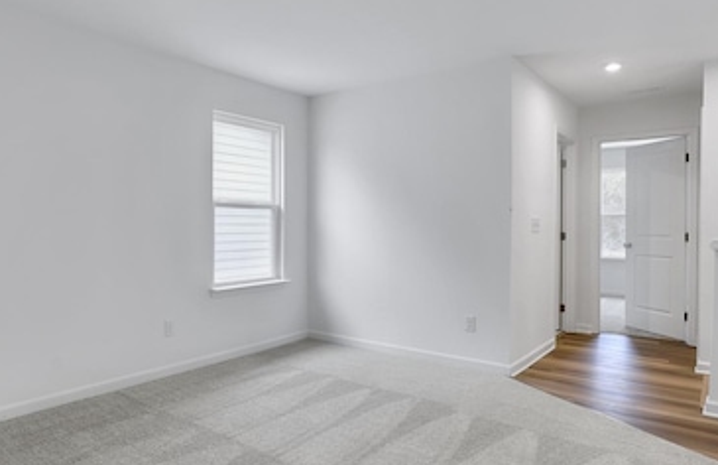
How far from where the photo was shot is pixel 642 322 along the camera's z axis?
6411 mm

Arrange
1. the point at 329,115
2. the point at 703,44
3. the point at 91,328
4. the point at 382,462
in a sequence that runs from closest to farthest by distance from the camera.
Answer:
1. the point at 382,462
2. the point at 91,328
3. the point at 703,44
4. the point at 329,115

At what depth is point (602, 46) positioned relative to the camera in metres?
4.05

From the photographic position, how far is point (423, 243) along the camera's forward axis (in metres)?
4.67

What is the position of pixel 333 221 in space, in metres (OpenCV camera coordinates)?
(-0.29, -0.11, 5.19)

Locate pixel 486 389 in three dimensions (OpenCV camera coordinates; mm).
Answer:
(889, 1129, 3945)

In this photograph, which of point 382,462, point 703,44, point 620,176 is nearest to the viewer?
point 382,462

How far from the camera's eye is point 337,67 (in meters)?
4.38

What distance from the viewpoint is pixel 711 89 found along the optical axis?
15.1ft

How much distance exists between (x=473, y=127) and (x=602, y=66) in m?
1.21

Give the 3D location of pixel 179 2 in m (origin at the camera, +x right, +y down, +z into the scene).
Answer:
(-1.07, -1.36, 2.93)

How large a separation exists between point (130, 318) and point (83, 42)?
1.95 meters

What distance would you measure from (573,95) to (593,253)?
68.9 inches

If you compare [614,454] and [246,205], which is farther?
[246,205]

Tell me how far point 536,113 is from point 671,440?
2.74 m

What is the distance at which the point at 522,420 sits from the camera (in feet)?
11.1

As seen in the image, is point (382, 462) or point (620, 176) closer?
point (382, 462)

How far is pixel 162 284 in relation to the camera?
12.6 ft

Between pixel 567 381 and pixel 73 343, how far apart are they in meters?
3.66

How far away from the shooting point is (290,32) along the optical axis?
11.5 ft

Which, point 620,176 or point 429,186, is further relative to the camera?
point 620,176

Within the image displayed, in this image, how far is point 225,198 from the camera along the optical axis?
451cm

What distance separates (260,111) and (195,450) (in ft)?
10.1
